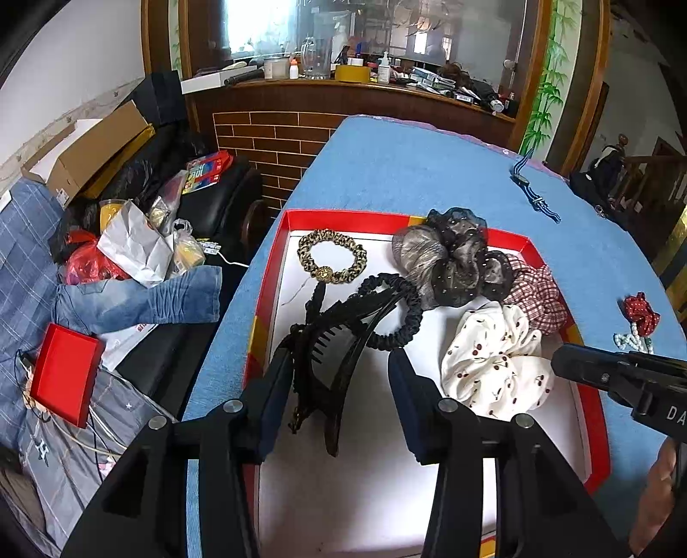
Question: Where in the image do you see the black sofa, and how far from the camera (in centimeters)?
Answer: [214, 192], 74 cm

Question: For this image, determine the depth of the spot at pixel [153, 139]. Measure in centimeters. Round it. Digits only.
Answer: 61

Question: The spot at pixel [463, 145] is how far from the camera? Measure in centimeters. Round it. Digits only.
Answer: 50

